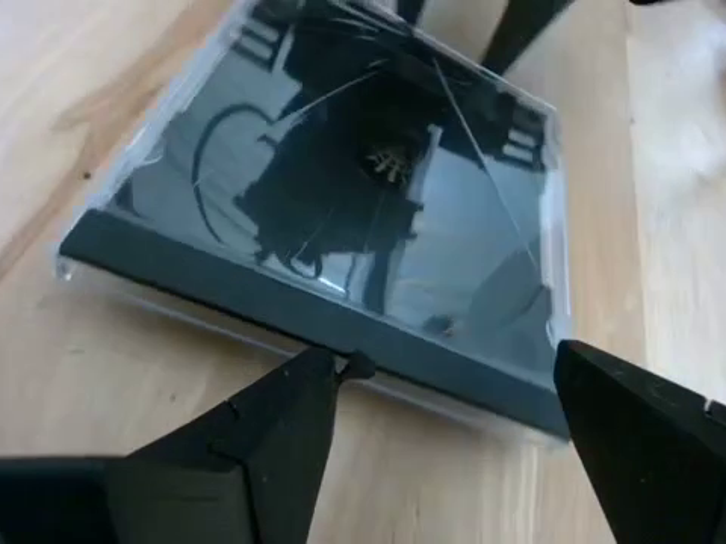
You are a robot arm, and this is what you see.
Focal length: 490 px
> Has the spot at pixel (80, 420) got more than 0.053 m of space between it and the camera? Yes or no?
yes
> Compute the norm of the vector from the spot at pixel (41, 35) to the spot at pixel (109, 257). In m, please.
about 0.081 m
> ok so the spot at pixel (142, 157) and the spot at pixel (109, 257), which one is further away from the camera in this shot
the spot at pixel (142, 157)
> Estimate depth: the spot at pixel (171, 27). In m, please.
about 0.166 m
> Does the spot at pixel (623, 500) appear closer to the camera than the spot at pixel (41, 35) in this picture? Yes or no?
yes
